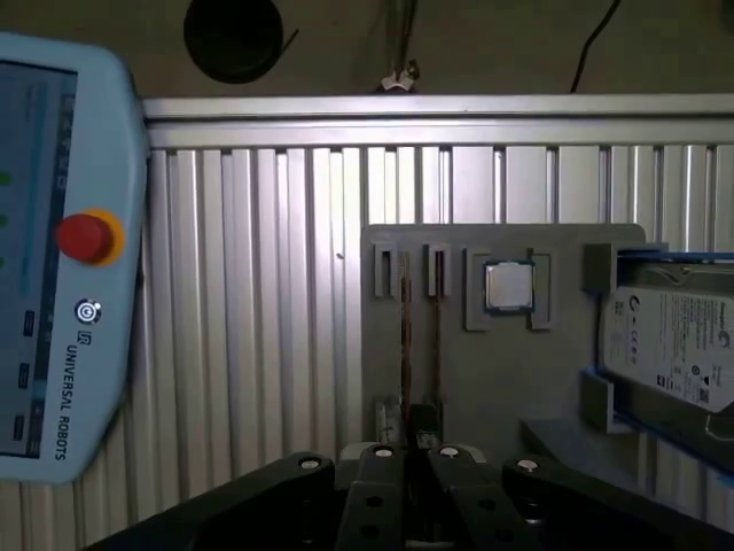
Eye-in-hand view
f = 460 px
The distance between the lens and point (651, 486) is 35 cm.
The distance between the lens and point (537, 400) is 33 cm.
The distance between the lens and point (100, 154) is 29 cm.
The distance between the lens and point (126, 406) is 34 cm.
The distance between the lens and point (154, 99) is 32 cm.
The distance between the lens and point (606, 116) is 33 cm.
Point (398, 185) has a depth from the camera of 33 cm.
